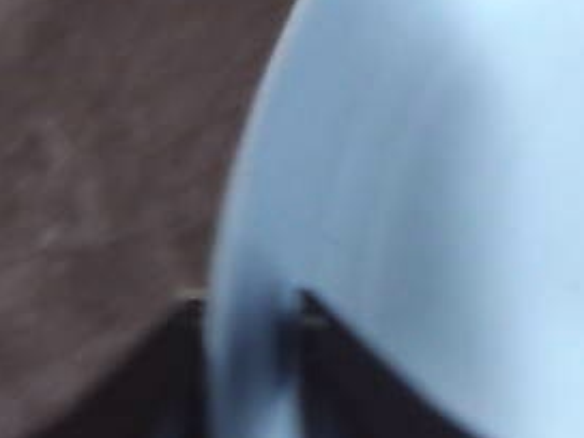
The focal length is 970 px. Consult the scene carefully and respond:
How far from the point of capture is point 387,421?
0.10m

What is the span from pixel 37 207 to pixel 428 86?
70 mm

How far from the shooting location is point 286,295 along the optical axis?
14.8 cm

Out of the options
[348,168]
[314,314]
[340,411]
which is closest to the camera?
[340,411]

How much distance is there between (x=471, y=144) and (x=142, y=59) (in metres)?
0.06

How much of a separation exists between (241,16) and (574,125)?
0.06 meters

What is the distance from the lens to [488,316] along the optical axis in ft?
0.53

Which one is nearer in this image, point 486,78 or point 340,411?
point 340,411

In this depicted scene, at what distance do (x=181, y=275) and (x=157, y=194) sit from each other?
0.01 m

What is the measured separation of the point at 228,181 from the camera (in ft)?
0.55

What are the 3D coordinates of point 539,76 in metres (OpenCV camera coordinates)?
(0.041, -0.023, 0.160)

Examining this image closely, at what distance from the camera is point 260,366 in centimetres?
14.1

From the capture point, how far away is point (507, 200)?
161 mm

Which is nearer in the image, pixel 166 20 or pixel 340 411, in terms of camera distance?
pixel 340 411

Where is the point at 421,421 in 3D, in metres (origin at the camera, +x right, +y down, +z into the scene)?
(0.012, 0.019, 0.097)

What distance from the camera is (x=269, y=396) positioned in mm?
141

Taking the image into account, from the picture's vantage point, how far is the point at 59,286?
0.17 m

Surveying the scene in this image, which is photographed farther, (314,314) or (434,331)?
(434,331)

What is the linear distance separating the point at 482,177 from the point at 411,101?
0.68 inches

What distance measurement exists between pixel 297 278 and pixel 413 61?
3.9 cm

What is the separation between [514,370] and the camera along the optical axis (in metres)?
0.16

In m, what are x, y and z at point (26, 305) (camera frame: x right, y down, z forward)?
(-0.046, 0.015, 0.169)

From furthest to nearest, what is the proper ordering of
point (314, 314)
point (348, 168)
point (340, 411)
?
point (348, 168)
point (314, 314)
point (340, 411)
